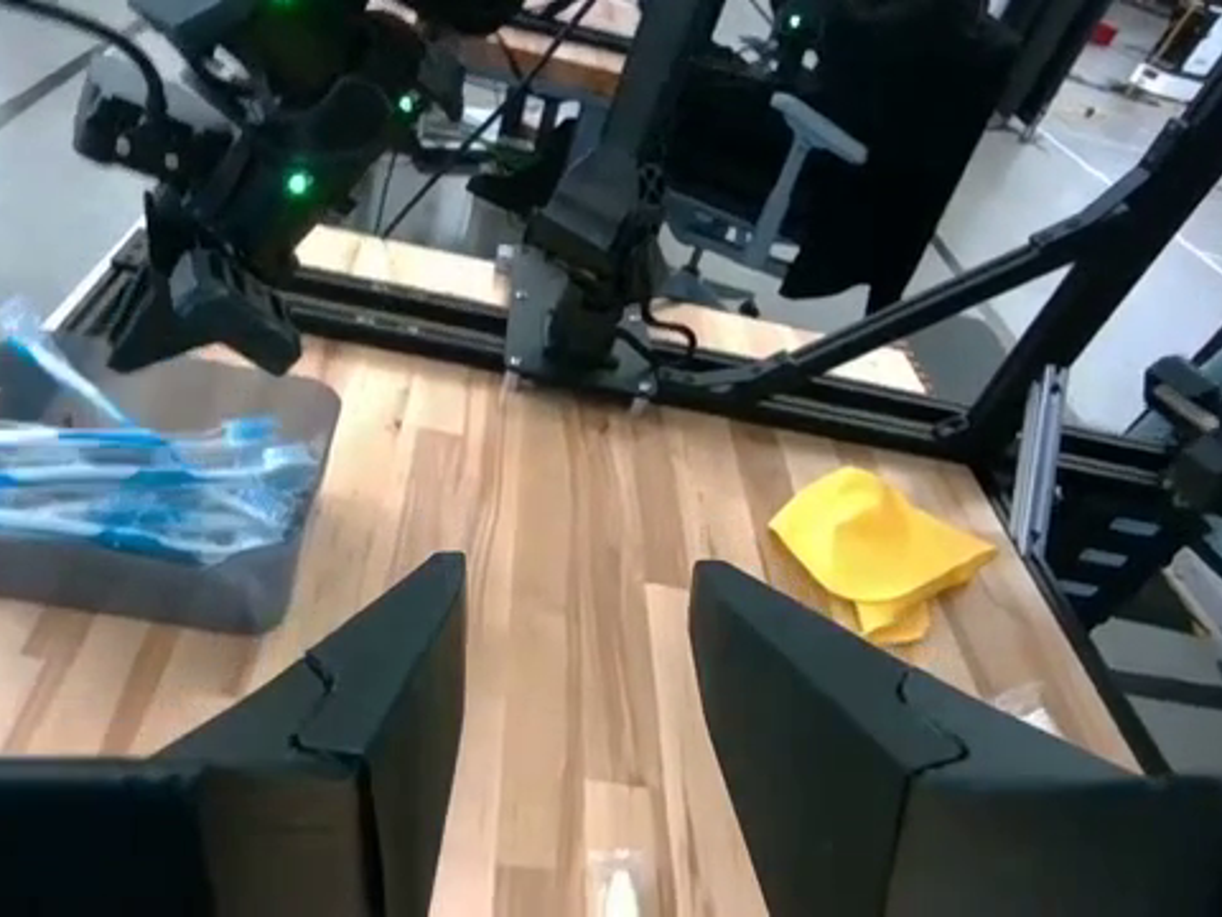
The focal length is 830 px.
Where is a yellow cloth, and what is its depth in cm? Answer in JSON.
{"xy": [877, 548], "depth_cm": 57.7}
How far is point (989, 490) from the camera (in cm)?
70.8
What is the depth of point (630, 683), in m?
0.480
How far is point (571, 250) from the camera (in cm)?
61.5
